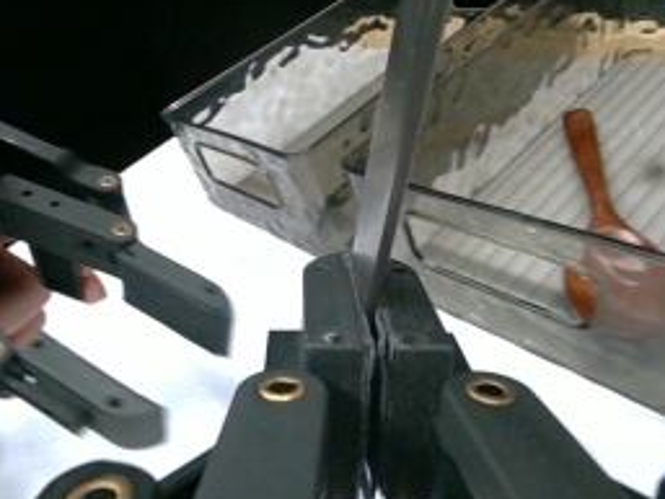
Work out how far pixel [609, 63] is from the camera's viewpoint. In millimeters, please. 387 mm
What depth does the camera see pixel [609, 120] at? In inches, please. 13.4 in
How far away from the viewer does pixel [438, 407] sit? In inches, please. 2.9 in
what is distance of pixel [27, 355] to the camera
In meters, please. 0.140 m
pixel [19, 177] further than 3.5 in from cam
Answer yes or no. yes
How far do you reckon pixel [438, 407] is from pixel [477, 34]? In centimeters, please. 30.3 cm
